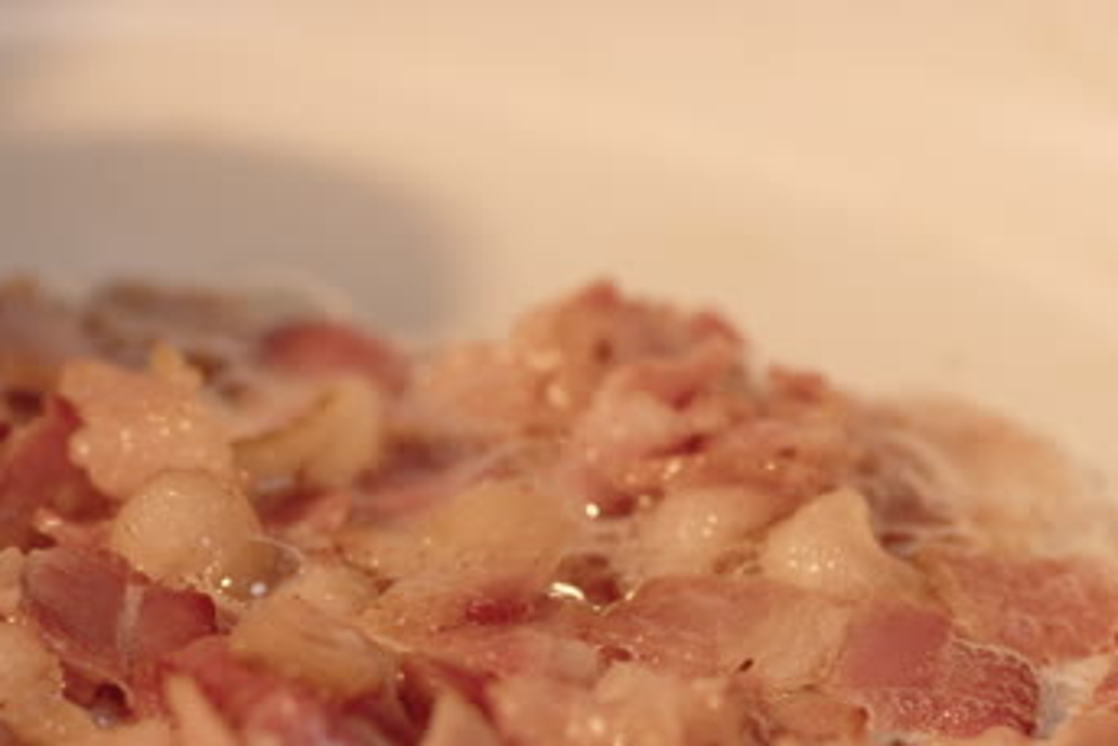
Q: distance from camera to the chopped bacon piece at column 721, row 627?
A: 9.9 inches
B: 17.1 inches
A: A
